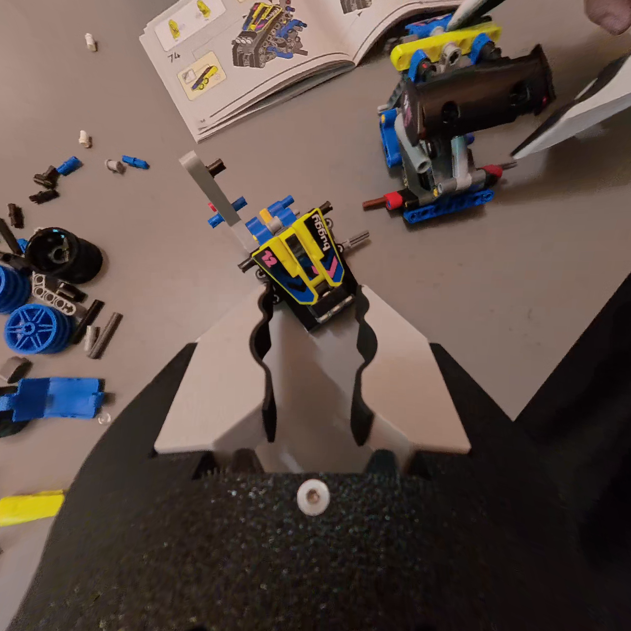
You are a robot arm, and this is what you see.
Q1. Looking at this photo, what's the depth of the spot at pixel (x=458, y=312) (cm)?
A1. Depth: 17.9 cm.

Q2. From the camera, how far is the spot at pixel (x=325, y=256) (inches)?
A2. Somewhere near 5.3 in.

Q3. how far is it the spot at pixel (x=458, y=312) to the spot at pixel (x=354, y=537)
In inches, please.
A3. Straight line: 6.5 in.

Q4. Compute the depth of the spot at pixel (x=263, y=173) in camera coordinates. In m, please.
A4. Somewhere near 0.192 m.

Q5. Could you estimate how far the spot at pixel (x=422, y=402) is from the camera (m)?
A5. Around 0.073 m.

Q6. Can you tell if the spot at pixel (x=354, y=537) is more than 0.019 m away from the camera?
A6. yep

